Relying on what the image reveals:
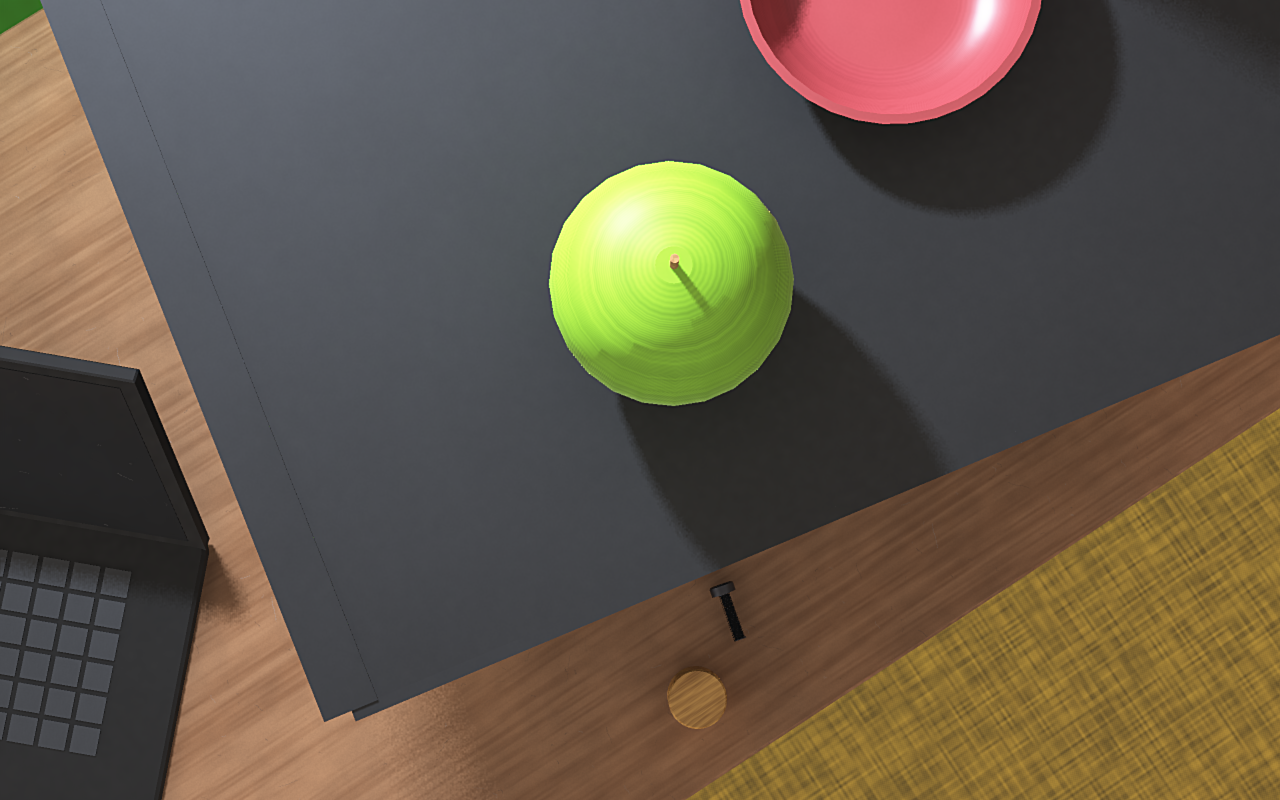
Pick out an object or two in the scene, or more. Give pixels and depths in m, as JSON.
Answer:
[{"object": "bolt", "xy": [729, 608], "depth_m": 0.986}]

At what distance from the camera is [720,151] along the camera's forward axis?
1.694 feet

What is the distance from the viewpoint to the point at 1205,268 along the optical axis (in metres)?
0.51

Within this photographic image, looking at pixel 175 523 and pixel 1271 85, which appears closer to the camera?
pixel 1271 85

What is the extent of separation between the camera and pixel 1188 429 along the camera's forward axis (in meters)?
1.01

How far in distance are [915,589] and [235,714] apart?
1.379ft

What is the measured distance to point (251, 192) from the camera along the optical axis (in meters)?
0.52

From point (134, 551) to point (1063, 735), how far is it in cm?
98.7

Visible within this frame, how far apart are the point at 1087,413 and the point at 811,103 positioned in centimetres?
13.0

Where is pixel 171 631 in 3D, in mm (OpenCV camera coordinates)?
(-282, 139, 983)

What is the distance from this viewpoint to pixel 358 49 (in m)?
0.52

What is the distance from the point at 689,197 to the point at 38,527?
668 millimetres

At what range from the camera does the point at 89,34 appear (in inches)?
20.42

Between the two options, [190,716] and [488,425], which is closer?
[488,425]

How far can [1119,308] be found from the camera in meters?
0.51

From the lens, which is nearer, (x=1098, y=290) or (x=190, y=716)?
(x=1098, y=290)

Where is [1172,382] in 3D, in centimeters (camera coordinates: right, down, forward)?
(32.9, -1.1, 101.0)

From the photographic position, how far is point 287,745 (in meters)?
0.99
